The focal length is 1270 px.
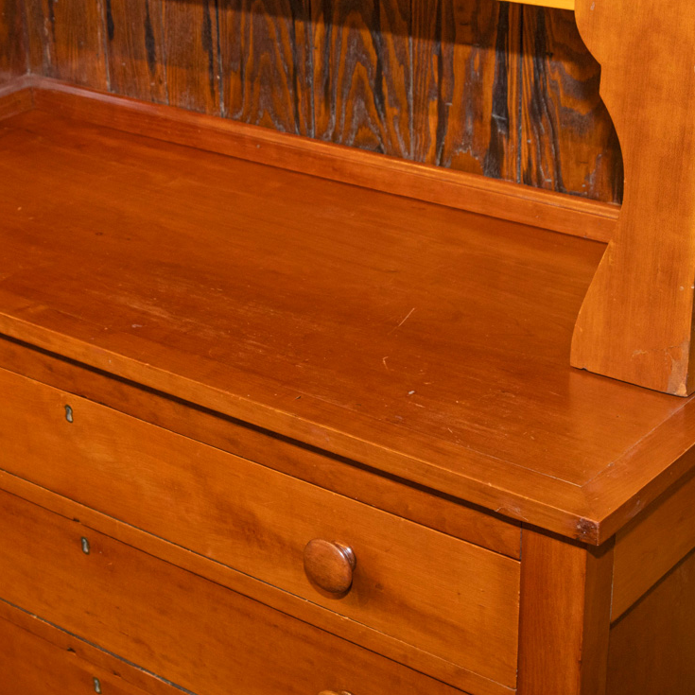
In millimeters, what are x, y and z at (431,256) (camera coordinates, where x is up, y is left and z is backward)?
(107, -99, -1508)

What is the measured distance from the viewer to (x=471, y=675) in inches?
47.2

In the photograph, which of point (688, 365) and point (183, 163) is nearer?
point (688, 365)

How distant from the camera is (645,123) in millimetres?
1123

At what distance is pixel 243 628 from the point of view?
54.6 inches

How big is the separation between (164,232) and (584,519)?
2.45 feet

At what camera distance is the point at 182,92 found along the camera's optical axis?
1867mm

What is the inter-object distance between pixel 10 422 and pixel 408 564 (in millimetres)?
561

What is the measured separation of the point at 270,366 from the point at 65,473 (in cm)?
34

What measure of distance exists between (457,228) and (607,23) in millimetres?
498

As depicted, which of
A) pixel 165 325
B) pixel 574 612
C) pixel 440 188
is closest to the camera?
pixel 574 612

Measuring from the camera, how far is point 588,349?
124 centimetres

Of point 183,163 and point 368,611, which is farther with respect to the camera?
point 183,163

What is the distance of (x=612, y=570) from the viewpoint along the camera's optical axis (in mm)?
1122

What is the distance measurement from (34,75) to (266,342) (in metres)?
0.91

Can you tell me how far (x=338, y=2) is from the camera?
1.66 m

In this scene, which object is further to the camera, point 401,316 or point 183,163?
point 183,163

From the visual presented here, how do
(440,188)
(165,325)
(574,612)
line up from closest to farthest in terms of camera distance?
(574,612), (165,325), (440,188)

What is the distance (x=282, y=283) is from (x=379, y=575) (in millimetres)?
385

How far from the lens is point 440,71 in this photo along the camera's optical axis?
161 cm

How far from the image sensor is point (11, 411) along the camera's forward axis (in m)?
1.49

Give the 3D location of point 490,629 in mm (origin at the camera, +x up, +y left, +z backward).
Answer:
(-257, -130, -1165)

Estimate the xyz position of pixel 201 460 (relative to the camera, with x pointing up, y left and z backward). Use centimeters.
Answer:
(-12, 15, -132)
